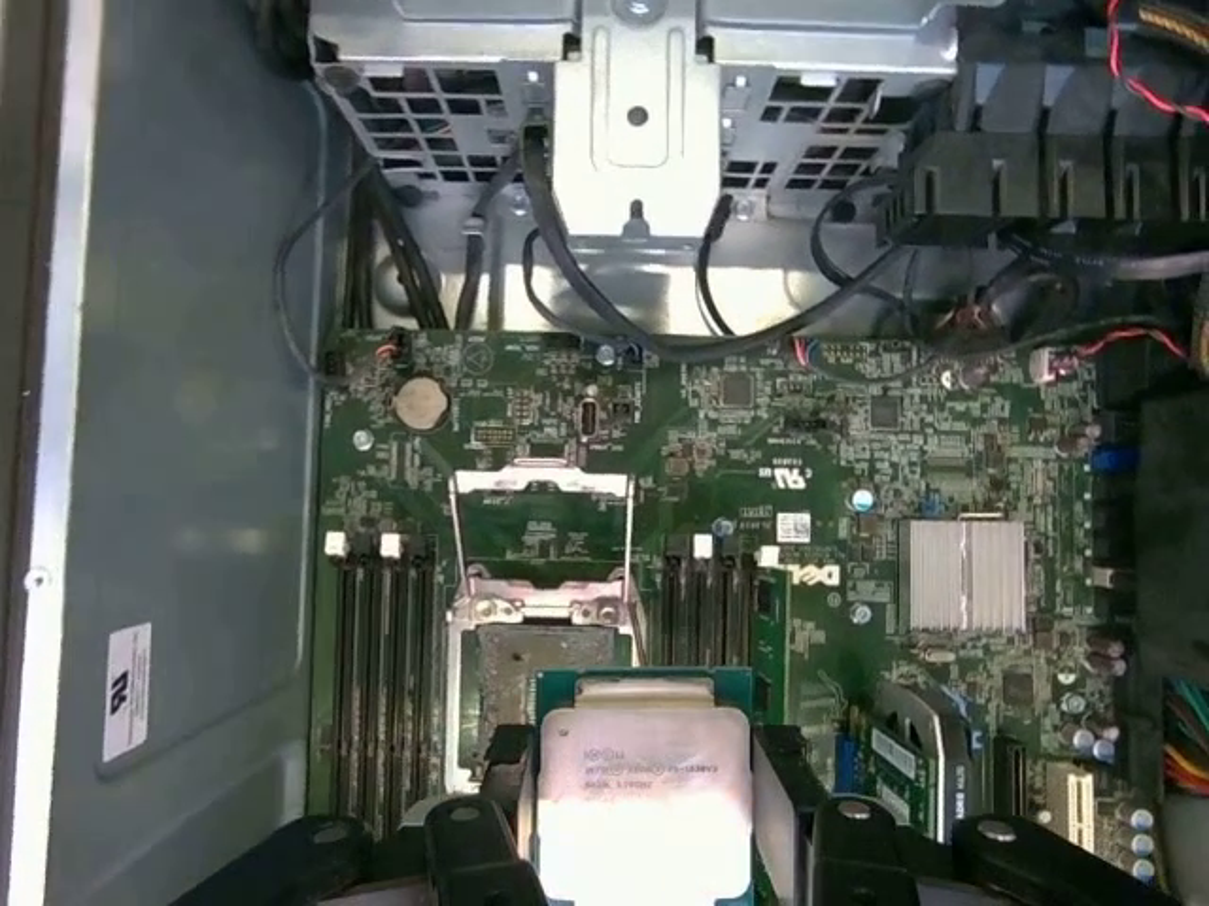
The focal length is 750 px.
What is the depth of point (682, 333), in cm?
30.9
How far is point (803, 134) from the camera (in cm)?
26.0
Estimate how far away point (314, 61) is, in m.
0.223
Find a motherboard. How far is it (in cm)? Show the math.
Location: (851, 520)
Opposite edges: (317, 570), (1094, 612)
Apparent span = √((1094 − 317)² + (612 − 570)²) = 778 px
True span ≈ 30.1 cm
Distance = focal length × true span / apparent span = 750 × 30.1 / 778 = 29.0 cm
